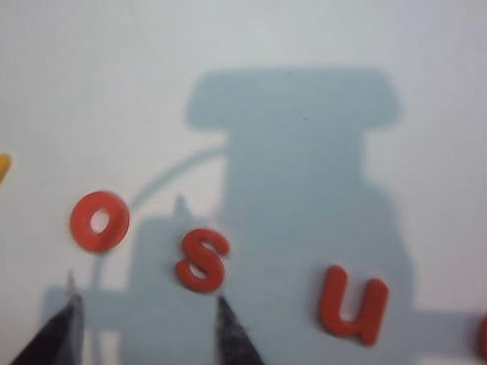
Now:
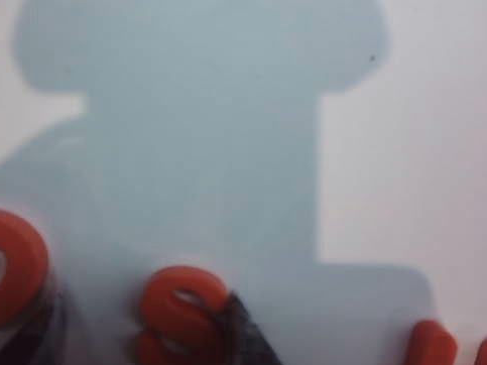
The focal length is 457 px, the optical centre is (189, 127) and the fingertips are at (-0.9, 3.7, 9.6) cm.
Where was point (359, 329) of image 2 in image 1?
[298, 267]
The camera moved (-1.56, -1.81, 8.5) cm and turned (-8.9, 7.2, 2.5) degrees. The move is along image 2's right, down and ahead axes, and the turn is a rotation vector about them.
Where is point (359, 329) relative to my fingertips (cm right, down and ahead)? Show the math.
Match in image 1: (298, 267)
Lens distortion: small
With the camera's turn undone = (298, 267) rotated by (8.9, -7.2, -2.5) degrees = (240, 187)
Disparity in y = 187 - 329 = -142 px
Pixels from centre = 187 - 127 = 60 px
Depth = (focal length * move down - pixels from centre * move ahead) / disparity = (457 * (-1.81) - 60 * 8.5) / (-142) = (-827.17 - 510) / (-142) = -1337.17 / (-142) = 9.4 cm
Right of the camera = (x - centre x) * depth / focal length = (359 - 189) * 9.4 / 457 = 3.5 cm
Down from the camera = (y - centre y) * depth / focal length = (329 - 127) * 9.4 / 457 = 4.2 cm
Offset = (right, down, depth) - fingertips = (3.5, 4.2, 9.4) - (-0.9, 3.7, 9.6) = (4.4, 0.5, -0.2) cm
Would closing now pinch that exact spot? maybe
